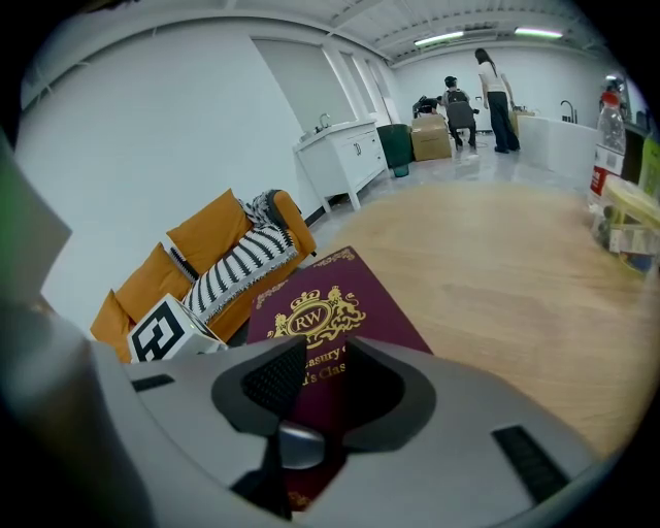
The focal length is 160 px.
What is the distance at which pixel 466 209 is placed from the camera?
0.718 feet

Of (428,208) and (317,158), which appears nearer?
(428,208)

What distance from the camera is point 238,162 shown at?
1.085m

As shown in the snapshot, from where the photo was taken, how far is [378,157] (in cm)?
164.9

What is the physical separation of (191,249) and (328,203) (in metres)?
1.459

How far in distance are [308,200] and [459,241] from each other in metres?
1.645

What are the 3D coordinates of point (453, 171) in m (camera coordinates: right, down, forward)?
(1.439, -1.027, 1.347)

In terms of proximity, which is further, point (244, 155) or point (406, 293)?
point (244, 155)

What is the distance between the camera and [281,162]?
1.337 metres

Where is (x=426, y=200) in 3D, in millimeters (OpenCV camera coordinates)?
(216, -133, 294)

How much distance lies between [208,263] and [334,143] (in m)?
1.345

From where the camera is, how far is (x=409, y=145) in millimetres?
1914

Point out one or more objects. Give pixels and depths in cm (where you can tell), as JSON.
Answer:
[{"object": "book", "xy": [330, 299]}, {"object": "black-and-white striped blanket", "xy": [223, 263], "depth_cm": 80.7}]

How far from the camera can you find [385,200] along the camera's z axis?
0.367m

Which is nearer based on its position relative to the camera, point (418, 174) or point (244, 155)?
point (244, 155)

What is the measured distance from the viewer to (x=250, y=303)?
70.4cm

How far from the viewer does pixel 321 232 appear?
1467mm
